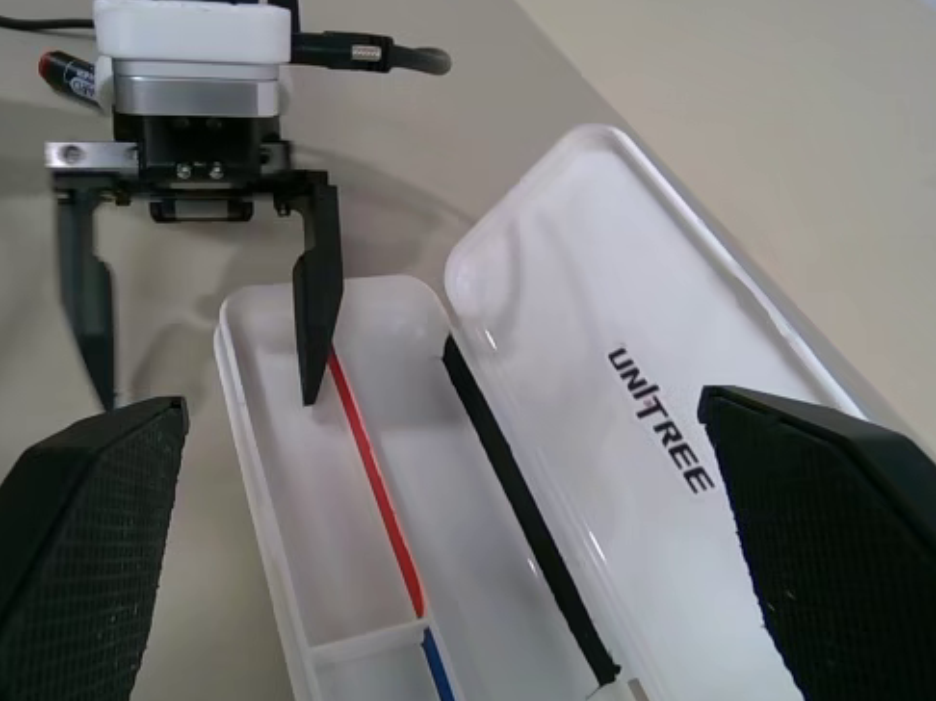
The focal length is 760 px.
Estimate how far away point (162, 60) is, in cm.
20.9
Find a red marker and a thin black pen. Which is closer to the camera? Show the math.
Red marker: at (72, 79), depth: about 36.9 cm
Thin black pen: at (530, 513), depth: about 26.3 cm
Comparison: 26.3 < 36.9
Closer: thin black pen
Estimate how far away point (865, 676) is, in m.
0.068
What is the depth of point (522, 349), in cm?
26.0
